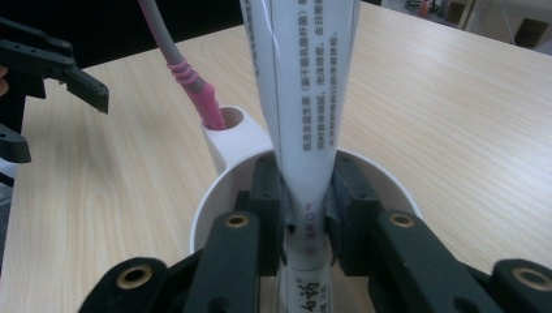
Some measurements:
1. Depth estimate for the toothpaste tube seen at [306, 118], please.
about 7.1 cm
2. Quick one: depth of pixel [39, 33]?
about 23.3 cm
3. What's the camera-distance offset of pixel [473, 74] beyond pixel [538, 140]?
about 8.5 cm
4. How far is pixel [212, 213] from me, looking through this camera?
about 8.7 cm
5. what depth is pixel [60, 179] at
about 25.9 cm
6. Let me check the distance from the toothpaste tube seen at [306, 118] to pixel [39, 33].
about 27.5 cm
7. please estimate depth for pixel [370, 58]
about 38.3 cm
